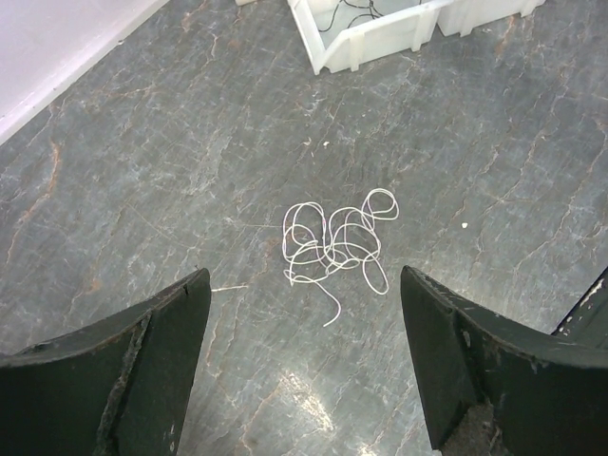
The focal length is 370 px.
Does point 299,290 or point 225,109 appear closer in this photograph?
point 299,290

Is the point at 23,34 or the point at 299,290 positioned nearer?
the point at 299,290

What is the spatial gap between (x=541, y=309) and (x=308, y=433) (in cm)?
30.0

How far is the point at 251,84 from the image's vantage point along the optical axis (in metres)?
0.525

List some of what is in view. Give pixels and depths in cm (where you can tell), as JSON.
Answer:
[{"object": "table", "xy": [142, 171], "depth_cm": 50.6}, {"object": "white cable", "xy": [332, 242]}]

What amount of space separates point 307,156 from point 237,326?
0.763ft

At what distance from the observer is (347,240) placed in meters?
0.461

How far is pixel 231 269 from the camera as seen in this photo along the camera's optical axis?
46.4 centimetres

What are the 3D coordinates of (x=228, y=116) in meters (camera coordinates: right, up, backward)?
(-0.113, 0.156, -0.516)

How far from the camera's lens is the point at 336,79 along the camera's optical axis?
0.515 metres

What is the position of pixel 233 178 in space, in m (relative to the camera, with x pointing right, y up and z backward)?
(-0.101, 0.067, -0.493)

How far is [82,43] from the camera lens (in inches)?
21.67

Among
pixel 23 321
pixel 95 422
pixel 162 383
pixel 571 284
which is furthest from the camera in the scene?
pixel 23 321

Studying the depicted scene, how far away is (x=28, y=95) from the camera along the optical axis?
54.4 centimetres

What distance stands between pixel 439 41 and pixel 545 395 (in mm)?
560

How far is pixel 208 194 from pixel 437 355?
42.8 centimetres

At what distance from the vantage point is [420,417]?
40.7 centimetres

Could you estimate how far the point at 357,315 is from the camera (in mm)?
439
